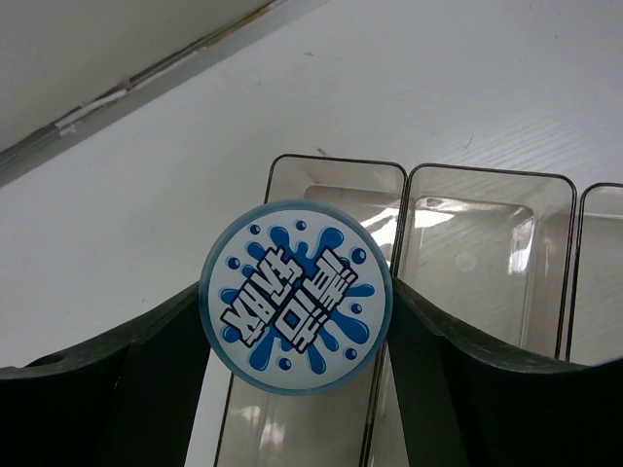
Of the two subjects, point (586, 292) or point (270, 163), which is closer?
point (586, 292)

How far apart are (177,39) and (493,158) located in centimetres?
27.9

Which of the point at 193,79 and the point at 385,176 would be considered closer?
the point at 385,176

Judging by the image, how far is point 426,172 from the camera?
0.205 metres

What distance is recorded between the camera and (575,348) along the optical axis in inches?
8.56

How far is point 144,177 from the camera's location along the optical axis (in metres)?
0.321

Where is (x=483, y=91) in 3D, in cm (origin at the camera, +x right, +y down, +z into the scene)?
(11.5, -9.8, 25.9)

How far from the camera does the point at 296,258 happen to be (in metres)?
0.130

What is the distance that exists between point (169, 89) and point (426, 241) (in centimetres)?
25.3

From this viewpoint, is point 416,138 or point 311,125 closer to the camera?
point 416,138

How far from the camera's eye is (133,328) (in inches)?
3.72

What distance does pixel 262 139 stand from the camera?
0.298m

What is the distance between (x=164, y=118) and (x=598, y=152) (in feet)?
1.051

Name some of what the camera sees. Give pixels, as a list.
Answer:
- tray (404,195)

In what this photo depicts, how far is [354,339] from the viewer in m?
0.127

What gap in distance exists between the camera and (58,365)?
0.069 metres

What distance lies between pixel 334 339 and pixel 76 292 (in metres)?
0.281

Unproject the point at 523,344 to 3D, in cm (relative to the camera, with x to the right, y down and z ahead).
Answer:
(12.4, 6.4, 22.6)
